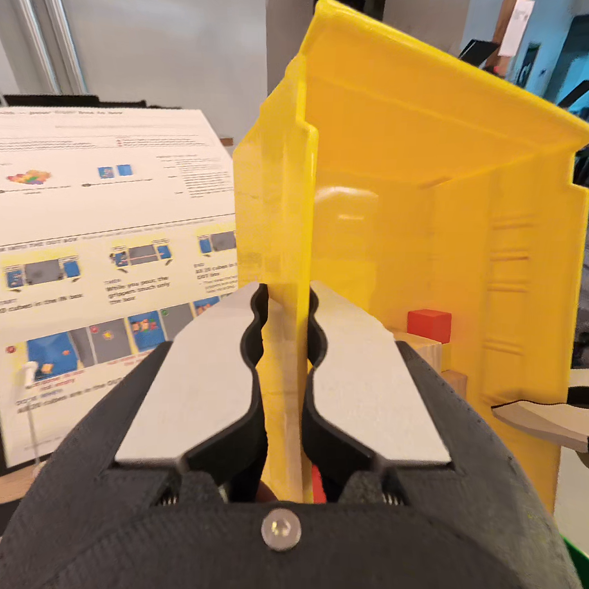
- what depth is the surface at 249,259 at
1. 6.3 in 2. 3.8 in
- 1. 6.3 in
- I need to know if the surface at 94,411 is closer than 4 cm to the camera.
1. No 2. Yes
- 1. No
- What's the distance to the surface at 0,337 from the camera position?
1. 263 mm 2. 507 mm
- 1. 263 mm
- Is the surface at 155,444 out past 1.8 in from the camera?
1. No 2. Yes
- 2. Yes
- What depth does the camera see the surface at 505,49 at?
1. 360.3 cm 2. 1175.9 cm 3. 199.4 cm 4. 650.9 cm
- 1. 360.3 cm
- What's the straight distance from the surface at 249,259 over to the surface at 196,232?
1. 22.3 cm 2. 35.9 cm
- 1. 22.3 cm
